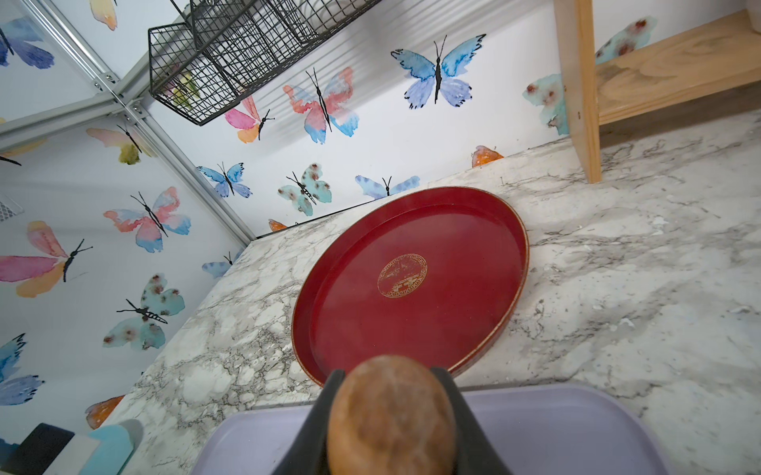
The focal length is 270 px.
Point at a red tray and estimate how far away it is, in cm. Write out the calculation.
Pixel: (413, 287)
Opposite edges: (300, 293), (526, 274)
Size in pixels = sqrt((526 - 300)**2 + (293 - 274)**2) = 227 px
Actual size ~ 29.1 cm
Depth = focal length * actual size / size in pixels = 270 * 29.1 / 227 = 34.6 cm
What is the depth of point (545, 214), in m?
0.314
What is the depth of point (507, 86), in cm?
41.3
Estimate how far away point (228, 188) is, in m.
0.692
